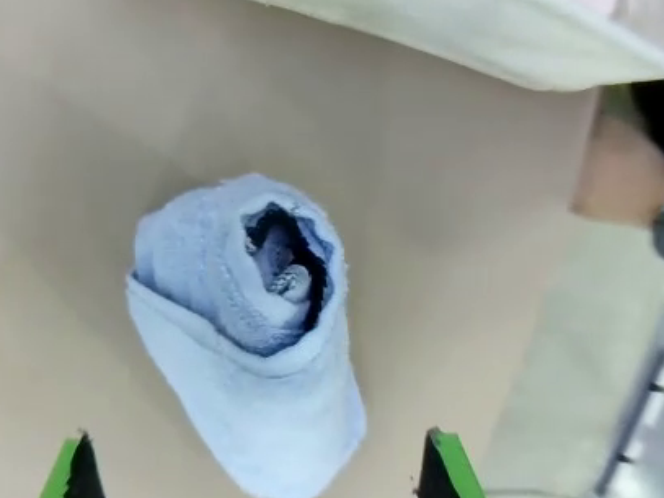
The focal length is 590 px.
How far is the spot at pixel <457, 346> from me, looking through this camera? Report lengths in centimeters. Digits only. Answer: 36
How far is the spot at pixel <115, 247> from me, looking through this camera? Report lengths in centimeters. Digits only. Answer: 31
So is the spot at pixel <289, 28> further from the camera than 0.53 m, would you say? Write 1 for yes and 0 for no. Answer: 0
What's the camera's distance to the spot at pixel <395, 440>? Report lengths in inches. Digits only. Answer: 15
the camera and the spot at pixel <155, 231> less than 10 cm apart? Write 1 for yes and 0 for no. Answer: 0
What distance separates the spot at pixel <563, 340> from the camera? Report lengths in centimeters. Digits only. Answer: 145
